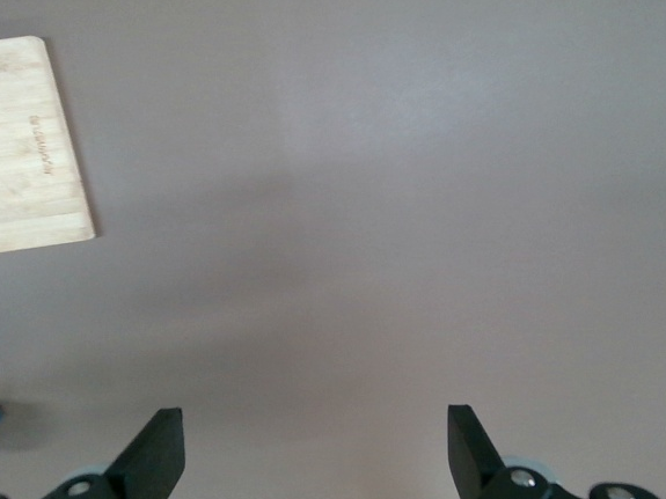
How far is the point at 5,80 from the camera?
0.532 metres

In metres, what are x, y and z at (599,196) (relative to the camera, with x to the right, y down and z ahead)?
(0.344, -0.069, 0.565)

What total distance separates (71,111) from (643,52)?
697mm

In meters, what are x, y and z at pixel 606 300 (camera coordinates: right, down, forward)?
(0.372, 0.069, 0.595)

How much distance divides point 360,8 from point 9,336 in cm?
62.1

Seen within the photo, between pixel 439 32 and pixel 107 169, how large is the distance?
17.26 inches

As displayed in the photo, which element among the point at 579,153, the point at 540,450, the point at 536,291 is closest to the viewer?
the point at 579,153

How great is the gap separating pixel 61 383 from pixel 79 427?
2.76 inches

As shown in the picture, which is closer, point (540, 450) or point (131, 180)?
point (131, 180)

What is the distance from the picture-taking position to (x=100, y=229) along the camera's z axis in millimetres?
579

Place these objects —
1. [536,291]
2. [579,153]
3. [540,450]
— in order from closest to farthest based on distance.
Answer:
1. [579,153]
2. [536,291]
3. [540,450]

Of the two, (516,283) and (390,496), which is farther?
(390,496)

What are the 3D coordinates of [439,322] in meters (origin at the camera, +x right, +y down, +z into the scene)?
(0.145, 0.099, 0.603)

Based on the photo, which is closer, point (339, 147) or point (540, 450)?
point (339, 147)

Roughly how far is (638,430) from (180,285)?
68.5 cm

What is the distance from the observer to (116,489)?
11.3cm

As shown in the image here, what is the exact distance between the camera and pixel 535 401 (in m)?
0.628

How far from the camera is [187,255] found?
23.05 inches

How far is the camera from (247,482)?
65.8 cm

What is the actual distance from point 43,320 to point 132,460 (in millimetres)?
590

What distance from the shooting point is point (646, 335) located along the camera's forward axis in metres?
0.605

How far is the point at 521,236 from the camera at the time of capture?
577mm

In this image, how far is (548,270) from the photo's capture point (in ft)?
1.924
